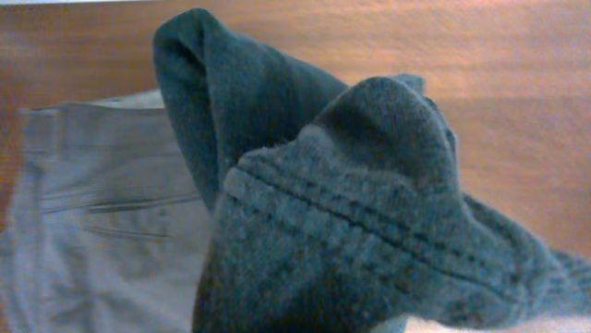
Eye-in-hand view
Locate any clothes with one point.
370,213
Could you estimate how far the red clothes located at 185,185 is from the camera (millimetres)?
Not in frame
